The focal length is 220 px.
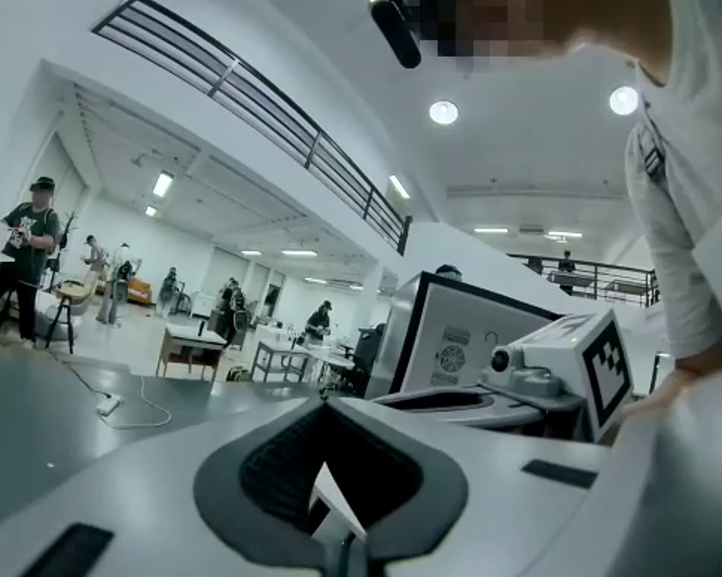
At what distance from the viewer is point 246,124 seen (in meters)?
1.892

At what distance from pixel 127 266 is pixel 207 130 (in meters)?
3.199

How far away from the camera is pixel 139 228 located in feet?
12.758

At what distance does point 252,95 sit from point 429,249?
4.138 m

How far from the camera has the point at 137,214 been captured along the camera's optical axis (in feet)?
12.470

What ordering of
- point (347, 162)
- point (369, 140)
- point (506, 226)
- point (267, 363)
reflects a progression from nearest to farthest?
point (267, 363)
point (347, 162)
point (369, 140)
point (506, 226)

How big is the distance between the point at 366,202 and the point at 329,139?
1.329m

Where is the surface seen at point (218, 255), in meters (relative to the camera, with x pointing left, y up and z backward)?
(3.467, 0.839, -4.766)

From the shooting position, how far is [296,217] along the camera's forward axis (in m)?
3.694

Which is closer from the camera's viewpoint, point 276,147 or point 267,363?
point 276,147

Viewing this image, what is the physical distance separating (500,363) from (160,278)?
6.778 metres

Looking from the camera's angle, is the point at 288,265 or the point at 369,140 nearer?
the point at 369,140

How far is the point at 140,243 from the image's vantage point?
3.971 metres

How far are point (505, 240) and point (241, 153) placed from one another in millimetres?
7919

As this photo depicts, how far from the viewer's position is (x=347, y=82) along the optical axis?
3096 millimetres

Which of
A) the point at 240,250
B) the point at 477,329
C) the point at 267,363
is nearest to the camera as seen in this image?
the point at 477,329

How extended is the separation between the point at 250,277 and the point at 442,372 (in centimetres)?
548.2

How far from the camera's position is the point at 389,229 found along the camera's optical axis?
15.894ft

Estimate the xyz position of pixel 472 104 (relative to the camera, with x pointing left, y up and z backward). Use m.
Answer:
(-2.295, 3.519, -3.540)

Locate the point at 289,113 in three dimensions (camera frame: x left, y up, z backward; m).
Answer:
(0.869, 2.352, -2.444)

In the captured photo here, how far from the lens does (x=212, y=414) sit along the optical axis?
57.69 inches

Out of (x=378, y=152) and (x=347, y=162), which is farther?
(x=378, y=152)

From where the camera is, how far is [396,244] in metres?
5.138
